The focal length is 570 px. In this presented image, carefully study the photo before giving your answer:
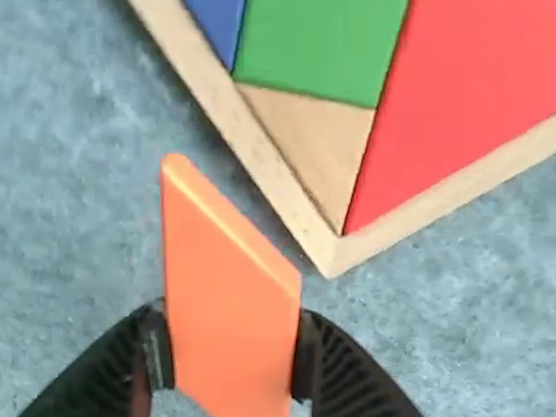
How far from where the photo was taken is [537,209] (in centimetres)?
16.1

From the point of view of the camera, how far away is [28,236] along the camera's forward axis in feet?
0.529

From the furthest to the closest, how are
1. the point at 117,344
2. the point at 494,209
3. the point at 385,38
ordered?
the point at 494,209 → the point at 385,38 → the point at 117,344

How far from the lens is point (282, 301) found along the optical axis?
0.114 metres

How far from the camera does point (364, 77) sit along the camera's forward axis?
5.35 inches

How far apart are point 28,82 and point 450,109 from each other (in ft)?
0.344

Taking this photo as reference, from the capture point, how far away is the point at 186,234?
0.365 ft

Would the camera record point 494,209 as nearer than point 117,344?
No

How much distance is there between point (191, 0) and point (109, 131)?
0.042m

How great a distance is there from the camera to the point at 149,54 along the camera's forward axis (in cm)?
14.2

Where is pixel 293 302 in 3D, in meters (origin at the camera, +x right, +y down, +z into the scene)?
(0.003, 0.019, 0.114)

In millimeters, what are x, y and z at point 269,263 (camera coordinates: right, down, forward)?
(-2, 11, 113)

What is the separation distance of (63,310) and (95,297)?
0.036 feet

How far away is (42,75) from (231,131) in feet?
0.164

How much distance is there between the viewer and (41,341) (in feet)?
0.576

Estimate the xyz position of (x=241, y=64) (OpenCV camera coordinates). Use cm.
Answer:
(-0.8, -3.4, 13.4)

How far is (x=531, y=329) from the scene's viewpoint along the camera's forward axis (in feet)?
0.581

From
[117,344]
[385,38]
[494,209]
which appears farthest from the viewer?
[494,209]

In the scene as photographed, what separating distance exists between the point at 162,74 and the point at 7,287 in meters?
0.080

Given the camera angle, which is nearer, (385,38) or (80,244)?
(385,38)

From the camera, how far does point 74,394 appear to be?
0.299 ft
